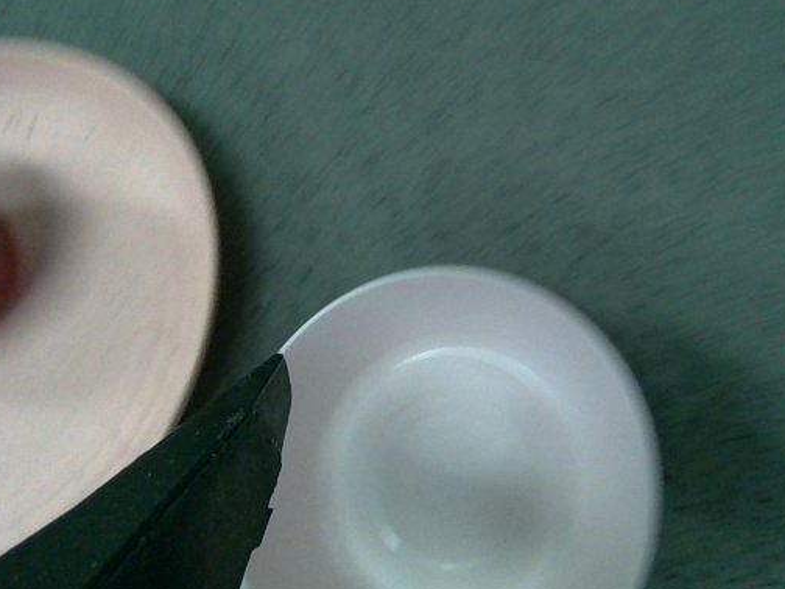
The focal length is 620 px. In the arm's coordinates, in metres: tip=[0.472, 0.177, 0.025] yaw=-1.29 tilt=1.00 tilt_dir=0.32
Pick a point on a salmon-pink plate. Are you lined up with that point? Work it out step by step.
Salmon-pink plate: pixel (95, 176)
Where the gripper would land if lowered straight down: (526, 462)
Gap right in the image ≈ -0.172 m
Gap up in the image ≈ 0.106 m
Image right, in the arm's axes = (cos(yaw), sin(yaw)) = (cos(-1.29), sin(-1.29)) = (0.277, -0.961)
Image up, in the arm's axes = (-sin(yaw), cos(yaw)) = (0.961, 0.277)
Move = gap right × image right + gap up × image up = -0.172 × (0.277, -0.961) + 0.106 × (0.961, 0.277) = (0.054, 0.195) m
Target = tip + move = (0.472, 0.177) + (0.054, 0.195) = (0.526, 0.372) m
Distance to move = √(0.054² + 0.195²) = 0.202 m
Lined up (within 0.02 m)? 0.202 ≥ 0.02, so no
